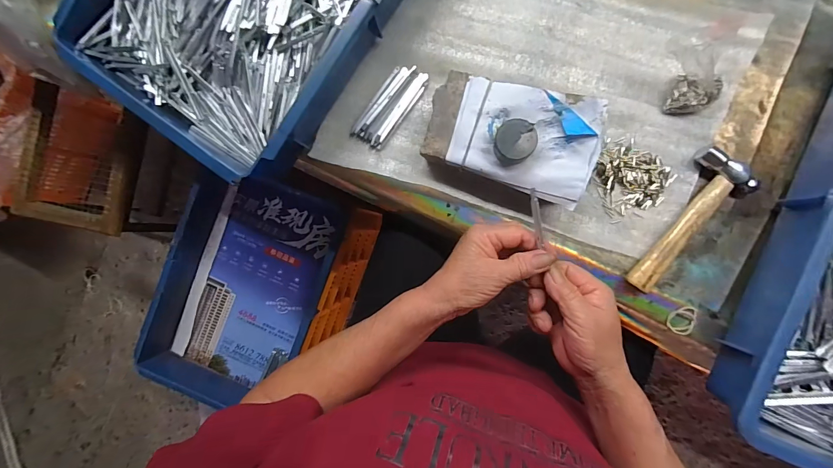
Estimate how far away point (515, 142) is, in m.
0.331
